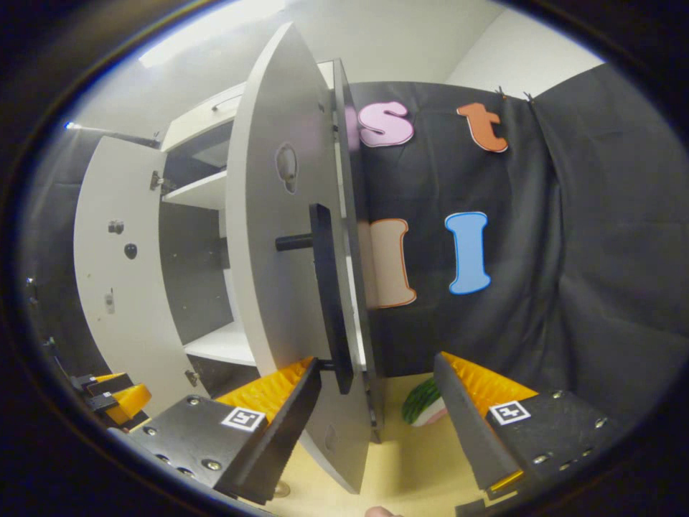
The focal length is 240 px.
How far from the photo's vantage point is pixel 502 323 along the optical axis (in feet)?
2.070

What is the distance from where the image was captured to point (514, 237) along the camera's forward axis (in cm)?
59.8

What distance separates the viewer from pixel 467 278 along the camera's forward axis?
65.3 cm

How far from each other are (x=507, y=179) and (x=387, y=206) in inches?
17.30

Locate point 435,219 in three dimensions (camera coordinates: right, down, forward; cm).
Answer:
(27.8, -14.0, 65.8)

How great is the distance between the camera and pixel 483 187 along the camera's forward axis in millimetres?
610

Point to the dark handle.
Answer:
(326, 287)

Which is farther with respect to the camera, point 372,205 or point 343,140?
point 372,205

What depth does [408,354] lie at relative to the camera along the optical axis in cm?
72.5

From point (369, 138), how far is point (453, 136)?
289 mm

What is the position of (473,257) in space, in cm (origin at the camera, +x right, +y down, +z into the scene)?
(40.6, -0.6, 64.3)

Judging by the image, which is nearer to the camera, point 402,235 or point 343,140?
point 343,140

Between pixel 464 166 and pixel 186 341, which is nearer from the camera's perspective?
pixel 186 341

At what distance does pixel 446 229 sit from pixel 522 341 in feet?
1.911

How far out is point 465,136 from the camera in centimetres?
59.7

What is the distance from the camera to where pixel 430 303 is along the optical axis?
2.256 ft

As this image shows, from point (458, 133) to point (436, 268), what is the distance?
1.777ft

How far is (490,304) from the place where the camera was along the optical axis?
639mm
